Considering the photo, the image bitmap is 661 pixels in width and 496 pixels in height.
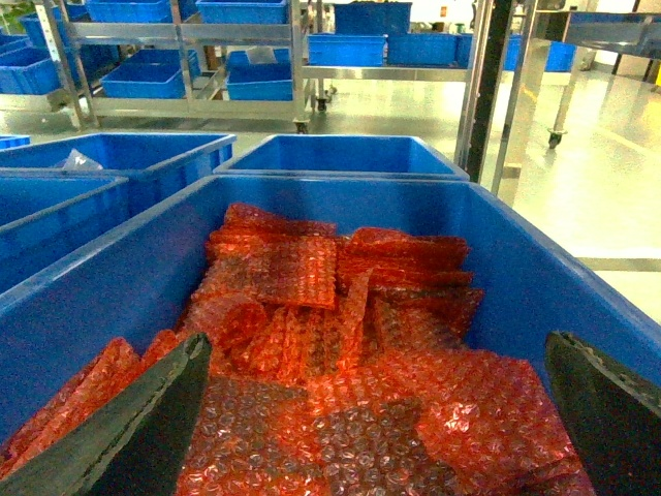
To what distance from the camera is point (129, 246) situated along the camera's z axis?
0.326 m

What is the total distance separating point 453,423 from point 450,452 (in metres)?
0.016

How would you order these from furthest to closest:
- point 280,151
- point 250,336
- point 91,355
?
point 280,151 > point 250,336 > point 91,355

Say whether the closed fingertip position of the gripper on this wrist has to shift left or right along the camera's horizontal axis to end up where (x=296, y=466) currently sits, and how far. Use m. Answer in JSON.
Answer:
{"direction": "left", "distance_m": 0.030}

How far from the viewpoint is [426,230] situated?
55.3 centimetres

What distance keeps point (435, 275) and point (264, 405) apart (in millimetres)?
248

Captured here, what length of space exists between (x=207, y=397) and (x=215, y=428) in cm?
2.6

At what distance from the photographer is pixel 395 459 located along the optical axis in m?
0.221

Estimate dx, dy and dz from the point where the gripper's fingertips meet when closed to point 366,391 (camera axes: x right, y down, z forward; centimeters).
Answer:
(1.0, 6.3, 16.4)

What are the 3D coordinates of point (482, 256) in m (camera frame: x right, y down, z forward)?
(0.153, -0.001, 0.434)

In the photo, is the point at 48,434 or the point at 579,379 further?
the point at 48,434

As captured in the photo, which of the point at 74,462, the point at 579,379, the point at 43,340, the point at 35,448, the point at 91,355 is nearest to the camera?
the point at 74,462

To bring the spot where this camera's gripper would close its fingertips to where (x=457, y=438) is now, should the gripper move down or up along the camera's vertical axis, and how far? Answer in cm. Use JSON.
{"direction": "down", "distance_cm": 7.6}

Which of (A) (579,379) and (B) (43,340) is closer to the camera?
(A) (579,379)

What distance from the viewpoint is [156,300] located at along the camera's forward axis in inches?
14.45

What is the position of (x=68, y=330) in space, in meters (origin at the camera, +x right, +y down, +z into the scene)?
(-0.167, 0.045, 0.258)

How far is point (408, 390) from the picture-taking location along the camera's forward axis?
0.261 m

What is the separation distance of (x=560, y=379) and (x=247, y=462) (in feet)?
0.562

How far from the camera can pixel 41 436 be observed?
0.215 meters

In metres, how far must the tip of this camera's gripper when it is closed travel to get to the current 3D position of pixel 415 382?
0.177

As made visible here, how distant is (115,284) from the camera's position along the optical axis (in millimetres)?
306

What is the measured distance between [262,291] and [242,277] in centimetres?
4.1

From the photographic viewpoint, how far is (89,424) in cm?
6.9

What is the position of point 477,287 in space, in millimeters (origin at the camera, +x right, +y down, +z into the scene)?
(151, 32, 444)

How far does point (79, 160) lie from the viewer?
784mm

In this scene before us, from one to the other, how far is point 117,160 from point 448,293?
90.9 centimetres
